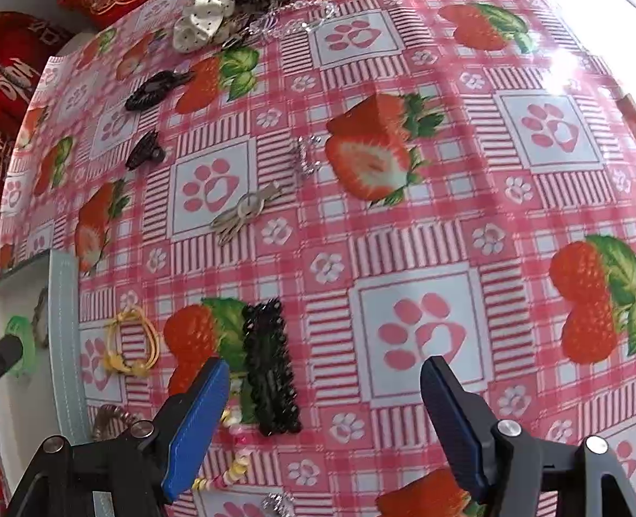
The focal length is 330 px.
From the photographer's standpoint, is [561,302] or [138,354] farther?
[138,354]

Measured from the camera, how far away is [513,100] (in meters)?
0.193

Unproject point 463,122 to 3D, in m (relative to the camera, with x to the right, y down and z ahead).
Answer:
(0.097, -0.093, 0.196)

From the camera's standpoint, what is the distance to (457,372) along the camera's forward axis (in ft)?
0.533

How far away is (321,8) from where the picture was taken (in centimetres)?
26.0

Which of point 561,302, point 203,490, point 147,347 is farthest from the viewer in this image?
point 147,347

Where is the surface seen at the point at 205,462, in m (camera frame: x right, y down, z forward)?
(-0.077, 0.136, 0.184)

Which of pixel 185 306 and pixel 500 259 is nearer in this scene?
pixel 500 259

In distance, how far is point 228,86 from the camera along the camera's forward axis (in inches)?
10.10

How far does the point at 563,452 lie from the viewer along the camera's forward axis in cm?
5.7

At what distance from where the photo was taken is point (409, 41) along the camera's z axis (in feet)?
0.736

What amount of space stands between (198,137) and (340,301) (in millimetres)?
177

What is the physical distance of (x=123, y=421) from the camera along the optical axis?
0.633ft

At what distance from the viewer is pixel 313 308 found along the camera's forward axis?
0.192 meters

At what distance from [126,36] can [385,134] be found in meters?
0.446

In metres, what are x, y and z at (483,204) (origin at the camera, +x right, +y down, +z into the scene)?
(0.099, -0.034, 0.181)

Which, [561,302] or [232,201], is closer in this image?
[561,302]

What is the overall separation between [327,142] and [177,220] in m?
0.122

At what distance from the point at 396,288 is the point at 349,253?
1.35 inches

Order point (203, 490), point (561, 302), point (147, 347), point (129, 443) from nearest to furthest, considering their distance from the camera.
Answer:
point (129, 443) → point (561, 302) → point (203, 490) → point (147, 347)

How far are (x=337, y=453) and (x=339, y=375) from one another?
48 mm

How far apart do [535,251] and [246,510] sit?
9.68 inches

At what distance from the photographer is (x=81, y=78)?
363 mm
